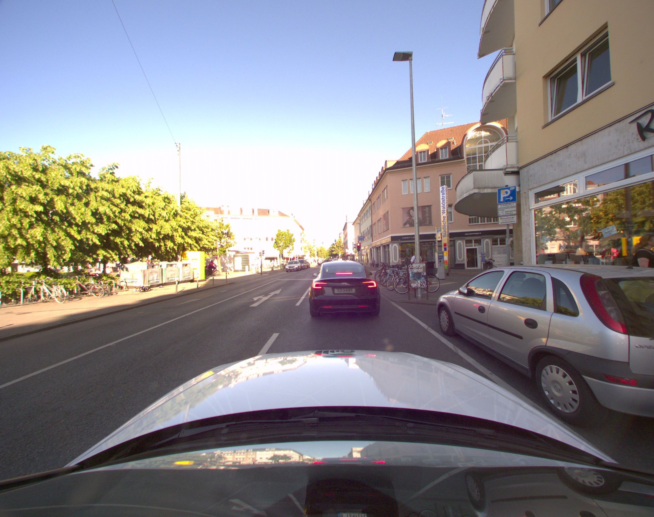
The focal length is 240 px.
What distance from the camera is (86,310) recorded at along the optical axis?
872 cm

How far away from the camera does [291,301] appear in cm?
889

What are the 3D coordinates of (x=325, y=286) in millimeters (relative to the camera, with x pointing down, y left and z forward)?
(685, 146, 5850)

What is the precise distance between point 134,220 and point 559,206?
20.5 m

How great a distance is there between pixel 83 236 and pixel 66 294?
301cm

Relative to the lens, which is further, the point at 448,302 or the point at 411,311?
the point at 411,311

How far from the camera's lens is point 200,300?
34.3 ft

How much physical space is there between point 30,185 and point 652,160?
1963 cm

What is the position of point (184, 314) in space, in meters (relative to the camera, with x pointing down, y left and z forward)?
(1.72, 4.50, 7.47)

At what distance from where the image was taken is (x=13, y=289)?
965 cm

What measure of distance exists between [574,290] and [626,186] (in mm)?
6166

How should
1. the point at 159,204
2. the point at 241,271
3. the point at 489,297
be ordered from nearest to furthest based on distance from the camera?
the point at 489,297 → the point at 159,204 → the point at 241,271

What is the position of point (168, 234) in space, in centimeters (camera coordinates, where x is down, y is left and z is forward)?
(-157, 1126, 1693)

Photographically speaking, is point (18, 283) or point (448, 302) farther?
point (18, 283)

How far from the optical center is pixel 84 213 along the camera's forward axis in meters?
11.6

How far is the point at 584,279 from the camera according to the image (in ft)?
7.66

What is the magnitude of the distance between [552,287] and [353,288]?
12.4ft

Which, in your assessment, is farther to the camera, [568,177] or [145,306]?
[145,306]

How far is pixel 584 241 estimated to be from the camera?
803cm

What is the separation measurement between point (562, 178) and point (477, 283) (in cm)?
595

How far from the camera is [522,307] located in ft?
9.12

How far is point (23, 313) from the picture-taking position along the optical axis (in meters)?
8.48

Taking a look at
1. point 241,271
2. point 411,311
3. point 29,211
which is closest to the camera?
point 411,311
